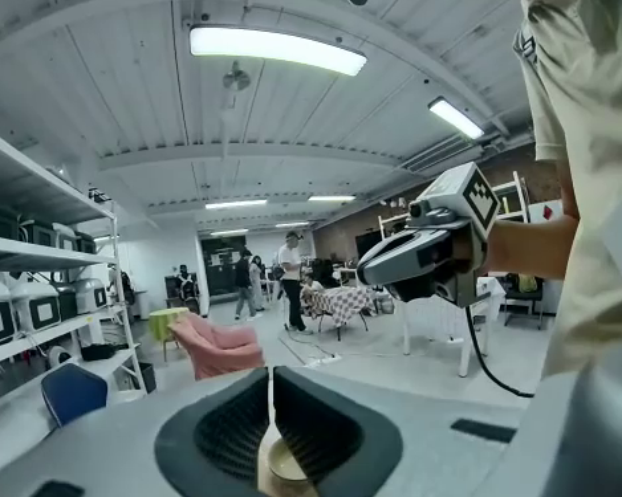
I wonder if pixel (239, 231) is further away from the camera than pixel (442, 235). Yep
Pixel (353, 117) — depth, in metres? 2.50 metres
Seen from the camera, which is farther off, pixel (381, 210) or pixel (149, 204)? Pixel (381, 210)
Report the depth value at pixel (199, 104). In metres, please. 1.66 metres
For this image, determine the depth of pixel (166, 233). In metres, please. 4.38 metres
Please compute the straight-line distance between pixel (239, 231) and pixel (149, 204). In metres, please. 2.39 metres
